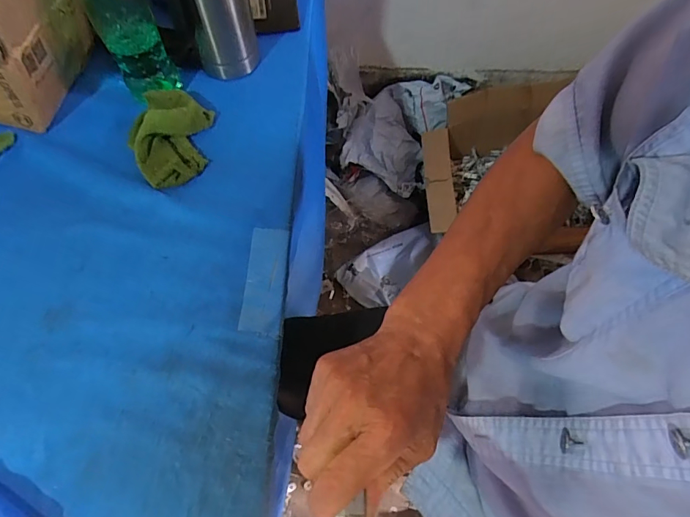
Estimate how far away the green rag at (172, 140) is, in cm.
48.9
